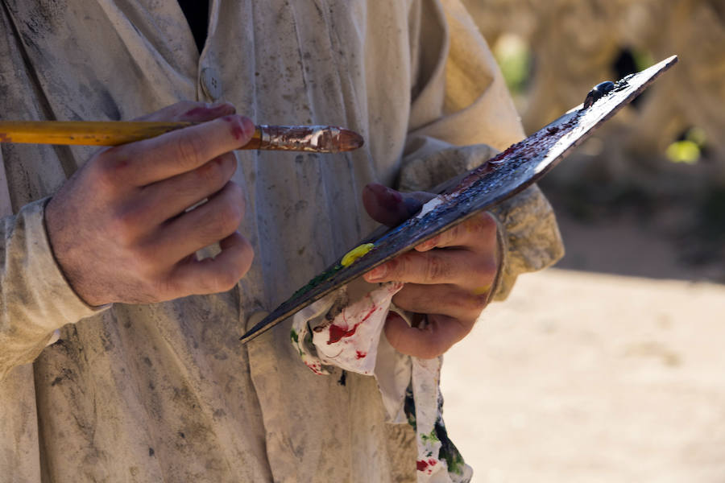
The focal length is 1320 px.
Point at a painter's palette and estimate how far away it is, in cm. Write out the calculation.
Position in the image: (477, 191)
Edge pixels: (242, 339), (677, 59)
Size in pixels = √((677 − 242)² + (339 − 59)²) = 517 px
Physical size ≈ 31.0 cm
Depth = focal length × physical size ÷ size in pixels = 1320 × 31.0 ÷ 517 = 79.1 cm
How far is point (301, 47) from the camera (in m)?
0.942
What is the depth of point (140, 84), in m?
0.870
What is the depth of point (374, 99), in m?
1.007
